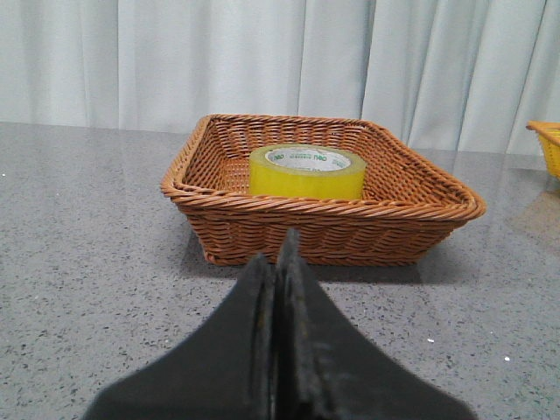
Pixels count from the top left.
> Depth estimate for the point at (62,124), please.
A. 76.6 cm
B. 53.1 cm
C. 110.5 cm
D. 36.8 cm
A
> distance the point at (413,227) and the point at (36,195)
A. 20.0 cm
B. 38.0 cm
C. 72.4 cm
B
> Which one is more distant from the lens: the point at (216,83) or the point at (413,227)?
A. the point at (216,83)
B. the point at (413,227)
A
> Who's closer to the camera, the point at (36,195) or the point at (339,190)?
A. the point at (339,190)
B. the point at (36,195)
A
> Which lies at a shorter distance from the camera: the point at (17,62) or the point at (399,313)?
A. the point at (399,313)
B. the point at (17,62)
A
